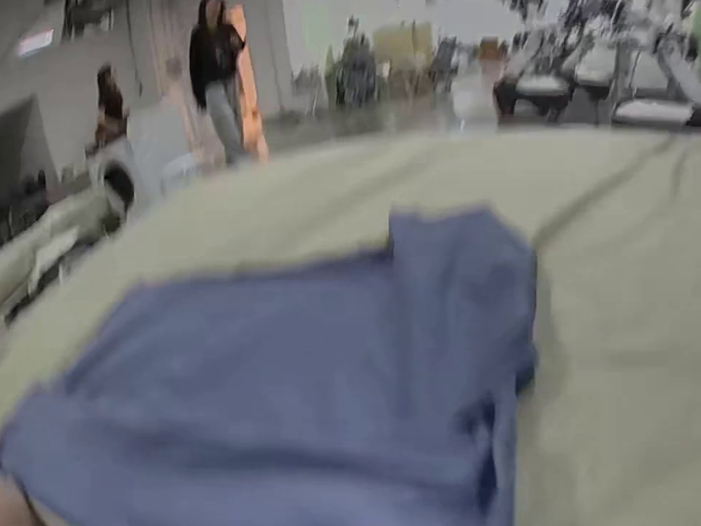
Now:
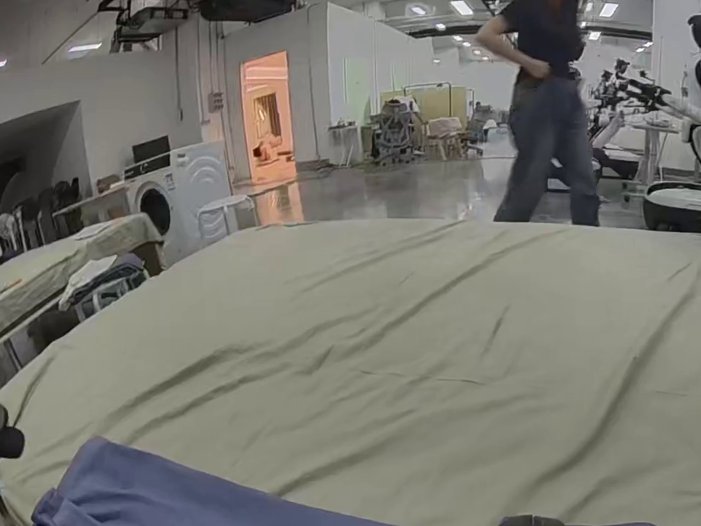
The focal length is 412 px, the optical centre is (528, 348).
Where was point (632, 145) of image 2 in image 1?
[602, 66]
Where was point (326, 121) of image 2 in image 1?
[288, 72]
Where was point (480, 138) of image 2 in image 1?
[448, 73]
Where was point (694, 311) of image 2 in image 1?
[629, 188]
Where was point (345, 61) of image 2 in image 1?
[303, 10]
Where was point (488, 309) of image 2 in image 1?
[407, 201]
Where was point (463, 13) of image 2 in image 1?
out of view
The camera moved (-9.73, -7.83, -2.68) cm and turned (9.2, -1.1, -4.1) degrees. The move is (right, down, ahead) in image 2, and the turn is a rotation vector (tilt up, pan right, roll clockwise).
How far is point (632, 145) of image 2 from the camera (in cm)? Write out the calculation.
In image 1: (602, 66)
Lens distortion: too large to triangulate
Depth ≈ 504.5 cm
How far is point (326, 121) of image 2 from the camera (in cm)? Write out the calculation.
In image 1: (288, 72)
Lens distortion: too large to triangulate
Depth ≈ 600.5 cm
